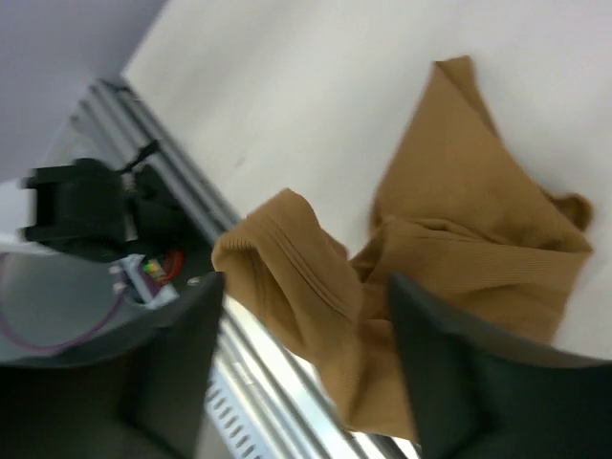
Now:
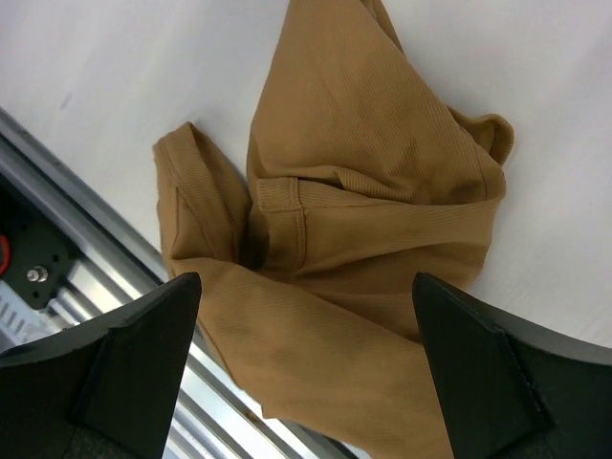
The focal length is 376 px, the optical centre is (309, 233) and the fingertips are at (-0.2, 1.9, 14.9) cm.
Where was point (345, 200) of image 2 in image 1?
[447, 241]
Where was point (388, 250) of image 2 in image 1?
[479, 285]
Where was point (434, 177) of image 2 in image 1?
[524, 236]
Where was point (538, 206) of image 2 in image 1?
out of view
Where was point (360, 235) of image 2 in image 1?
[456, 271]
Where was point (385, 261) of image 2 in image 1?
[479, 296]
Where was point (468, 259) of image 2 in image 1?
[551, 302]
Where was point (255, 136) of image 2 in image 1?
[379, 195]
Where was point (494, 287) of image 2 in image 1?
[575, 330]
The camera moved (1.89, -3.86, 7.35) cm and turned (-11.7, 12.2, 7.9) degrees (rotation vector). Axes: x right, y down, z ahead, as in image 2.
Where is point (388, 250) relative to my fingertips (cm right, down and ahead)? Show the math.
Match in image 1: (479, 285)
Lens distortion: small
Without the rotation = (479, 285) rotated by (11.7, -12.2, -7.9) degrees = (390, 190)
Parallax in y = 190 - 250 = -60 px
Pixels from centre = 190 - 233 = -43 px
Depth = (focal length * move down - pixels from centre * move ahead) / parallax = (376 * (-3.86) - (-43) * 7.35) / (-60) = (-1451.36 - (-316.05)) / (-60) = -1135.31 / (-60) = 18.9 cm
Right of the camera = (x - centre x) * depth / focal length = (388 - 309) * 18.9 / 376 = 4.0 cm
Down from the camera = (y - centre y) * depth / focal length = (250 - 233) * 18.9 / 376 = 0.9 cm
From the fingertips = (right, down, depth) - fingertips = (4.0, 0.9, 18.9) - (-0.2, 1.9, 14.9) = (4.2, -1.0, 4.0) cm
Between the fingers? no
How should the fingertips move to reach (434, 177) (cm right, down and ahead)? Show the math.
Match in image 1: (524, 236)
Lens distortion: small
Without the rotation = (524, 236) rotated by (11.7, -12.2, -7.9) degrees = (425, 139)
Parallax in y = 139 - 177 = -38 px
Pixels from centre = 139 - 233 = -94 px
Depth = (focal length * move down - pixels from centre * move ahead) / parallax = (376 * (-3.86) - (-94) * 7.35) / (-38) = (-1451.36 - (-690.9)) / (-38) = -760.46 / (-38) = 20.0 cm
Right of the camera = (x - centre x) * depth / focal length = (434 - 309) * 20.0 / 376 = 6.6 cm
Down from the camera = (y - centre y) * depth / focal length = (177 - 233) * 20.0 / 376 = -3.0 cm
From the fingertips = (right, down, depth) - fingertips = (6.6, -3.0, 20.0) - (-0.2, 1.9, 14.9) = (6.8, -4.9, 5.1) cm
Between the fingers? no
